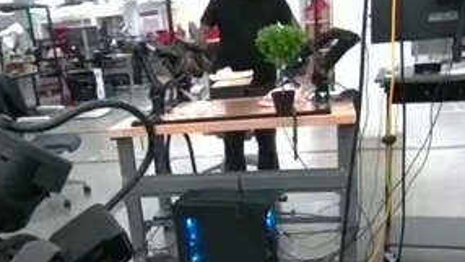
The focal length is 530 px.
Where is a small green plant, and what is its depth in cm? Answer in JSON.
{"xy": [282, 38], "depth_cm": 247.4}
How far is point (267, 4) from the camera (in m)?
2.759
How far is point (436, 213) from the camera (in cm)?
315.7
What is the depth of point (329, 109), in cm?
250.0
